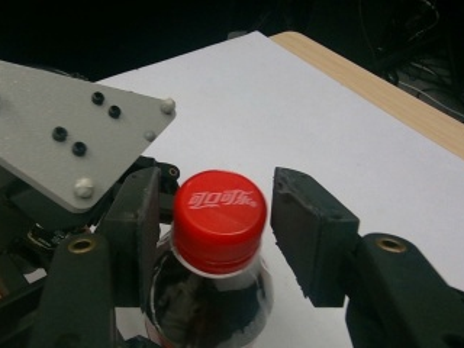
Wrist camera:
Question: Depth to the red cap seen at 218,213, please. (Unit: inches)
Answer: Roughly 3.6 inches

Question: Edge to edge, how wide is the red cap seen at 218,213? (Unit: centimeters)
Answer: Roughly 2.6 centimeters

